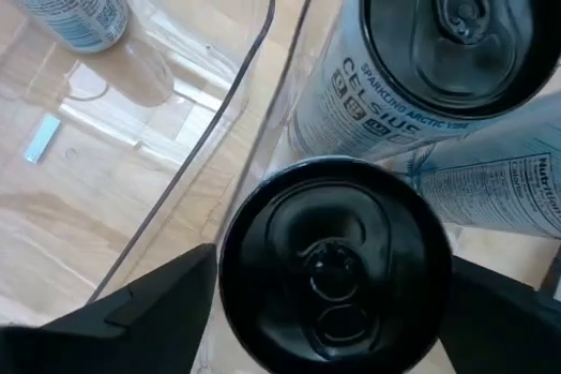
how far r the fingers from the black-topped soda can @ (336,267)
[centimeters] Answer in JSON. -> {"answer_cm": 2.1}
